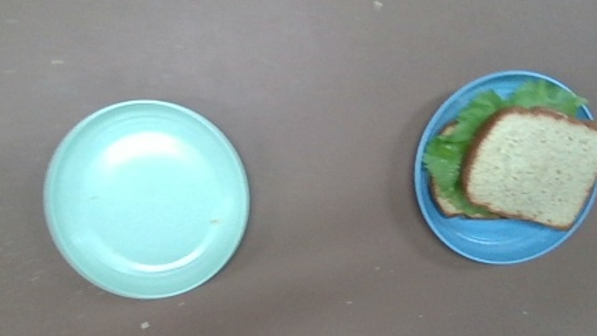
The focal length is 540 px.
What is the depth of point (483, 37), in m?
0.541
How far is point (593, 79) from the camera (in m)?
0.553
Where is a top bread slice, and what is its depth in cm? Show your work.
Location: (534, 160)
Edges: (526, 220), (552, 111)
Size in the image = sqrt((552 - 526)^2 + (220 - 111)^2) = 112 px
True size: about 11.0 cm
Distance from the camera = focal length * true size / size in the image = 540 * 11.0 / 112 = 53.0 cm
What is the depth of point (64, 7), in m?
0.512
